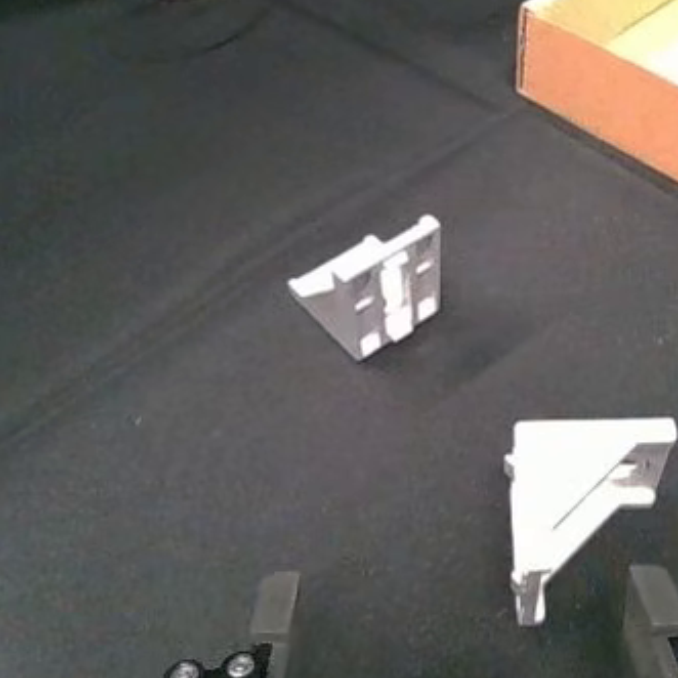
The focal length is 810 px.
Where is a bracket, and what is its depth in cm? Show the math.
Location: (371, 293)
Edges: (322, 323), (438, 257)
Span in the image = sqrt((438 - 322)^2 + (323 - 257)^2) = 133 px
Physical span ≈ 4.2 cm
Distance from the camera = focal length * physical span / span in the image = 810 * 4.2 / 133 = 25.6 cm
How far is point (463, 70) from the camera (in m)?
0.355
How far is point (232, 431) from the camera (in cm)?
24.4
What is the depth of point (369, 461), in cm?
23.5
